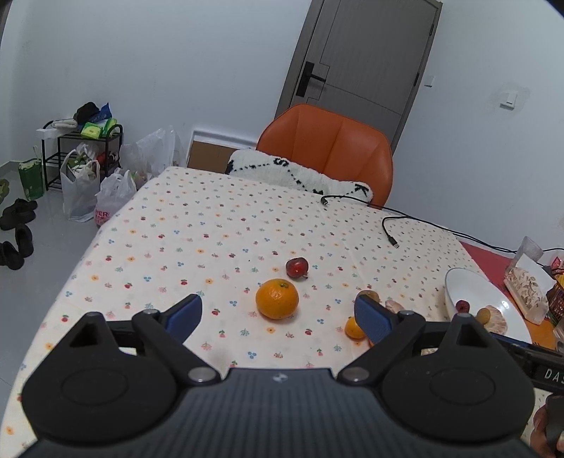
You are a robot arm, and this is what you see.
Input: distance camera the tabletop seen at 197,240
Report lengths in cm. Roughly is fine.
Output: 31 cm
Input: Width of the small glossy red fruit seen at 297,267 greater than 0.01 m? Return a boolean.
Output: True
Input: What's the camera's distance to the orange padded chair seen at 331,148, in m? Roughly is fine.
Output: 0.91 m
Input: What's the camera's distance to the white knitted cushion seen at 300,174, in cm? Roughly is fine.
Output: 82 cm
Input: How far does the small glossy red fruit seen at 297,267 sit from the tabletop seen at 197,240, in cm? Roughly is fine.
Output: 12 cm
